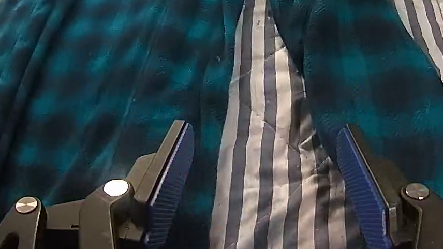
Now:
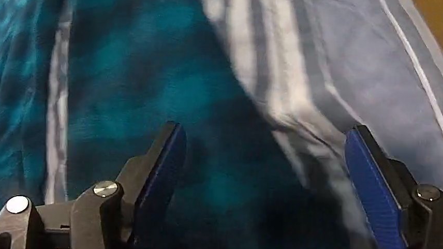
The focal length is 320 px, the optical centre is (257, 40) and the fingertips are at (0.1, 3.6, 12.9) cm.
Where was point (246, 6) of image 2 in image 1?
out of view
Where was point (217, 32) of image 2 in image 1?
[441, 81]
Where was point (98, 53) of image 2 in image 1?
[345, 60]
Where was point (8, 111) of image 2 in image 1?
[171, 67]
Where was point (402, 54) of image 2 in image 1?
out of view
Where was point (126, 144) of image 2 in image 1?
[378, 141]
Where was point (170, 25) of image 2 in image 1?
[415, 63]
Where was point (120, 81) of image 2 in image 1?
[370, 91]
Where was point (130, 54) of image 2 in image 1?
[381, 73]
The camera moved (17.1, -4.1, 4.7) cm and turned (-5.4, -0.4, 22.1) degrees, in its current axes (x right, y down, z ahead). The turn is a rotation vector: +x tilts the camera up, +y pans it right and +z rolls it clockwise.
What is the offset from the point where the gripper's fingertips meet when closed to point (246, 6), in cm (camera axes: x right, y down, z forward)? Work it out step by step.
Same point in image 1: out of view, so can't triangulate
Depth ~ 20.5 cm
Right of the camera = (x - centre x) * depth / focal length = (246 - 257) * 20.5 / 320 = -0.7 cm
Down from the camera = (y - centre y) * depth / focal length = (6 - 40) * 20.5 / 320 = -2.2 cm
Offset = (right, down, depth) - fingertips = (-0.7, -2.2, 20.5) - (0.1, 3.6, 12.9) = (-0.8, -5.8, 7.6) cm
Between the fingers? no
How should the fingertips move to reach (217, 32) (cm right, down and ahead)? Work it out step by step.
Same point in image 1: (441, 81)
Lens distortion: too large to triangulate
Depth ~ 18.4 cm
Right of the camera = (x - centre x) * depth / focal length = (217 - 257) * 18.4 / 320 = -2.3 cm
Down from the camera = (y - centre y) * depth / focal length = (32 - 40) * 18.4 / 320 = -0.5 cm
Offset = (right, down, depth) - fingertips = (-2.3, -0.5, 18.4) - (0.1, 3.6, 12.9) = (-2.4, -4.1, 5.5) cm
Between the fingers? no
